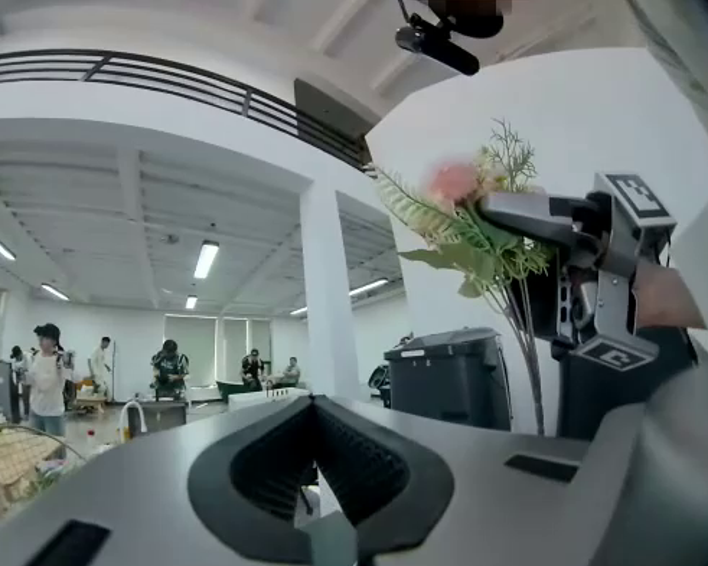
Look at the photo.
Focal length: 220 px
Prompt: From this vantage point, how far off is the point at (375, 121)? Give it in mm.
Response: 3645 mm

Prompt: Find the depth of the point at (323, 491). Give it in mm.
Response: 1102 mm

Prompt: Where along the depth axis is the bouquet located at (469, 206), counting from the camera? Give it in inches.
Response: 6.8 in

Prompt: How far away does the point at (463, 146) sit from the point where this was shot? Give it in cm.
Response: 182.6 cm

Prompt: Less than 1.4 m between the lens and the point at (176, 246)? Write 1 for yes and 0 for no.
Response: 0

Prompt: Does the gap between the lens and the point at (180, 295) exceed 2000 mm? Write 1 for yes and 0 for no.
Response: 1

